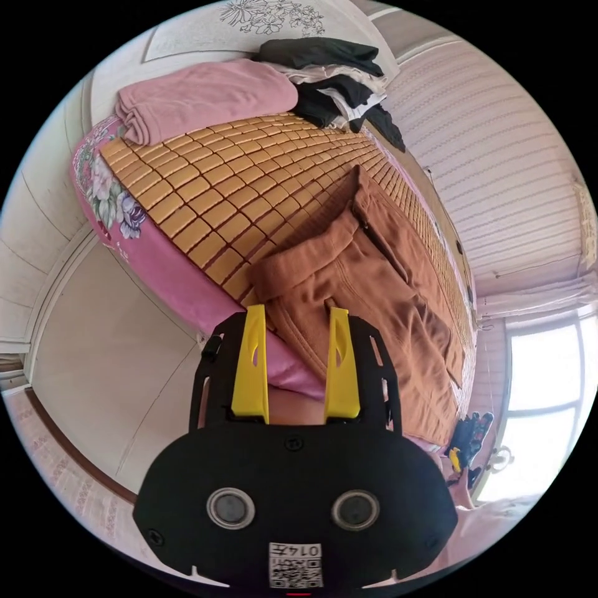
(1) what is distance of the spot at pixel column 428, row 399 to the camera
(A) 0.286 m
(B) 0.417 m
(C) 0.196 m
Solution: (B)
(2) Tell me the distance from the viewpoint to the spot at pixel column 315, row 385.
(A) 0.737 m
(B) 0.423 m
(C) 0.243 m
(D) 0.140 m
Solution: (C)
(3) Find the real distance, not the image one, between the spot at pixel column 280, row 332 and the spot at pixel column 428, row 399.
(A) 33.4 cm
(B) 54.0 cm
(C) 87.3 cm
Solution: (B)
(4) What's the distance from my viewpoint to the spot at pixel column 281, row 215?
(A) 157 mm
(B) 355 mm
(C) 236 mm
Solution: (C)
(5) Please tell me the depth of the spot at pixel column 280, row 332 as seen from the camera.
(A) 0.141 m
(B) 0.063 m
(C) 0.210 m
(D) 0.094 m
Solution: (C)
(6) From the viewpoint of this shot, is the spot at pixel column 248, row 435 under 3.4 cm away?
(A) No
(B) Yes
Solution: (A)
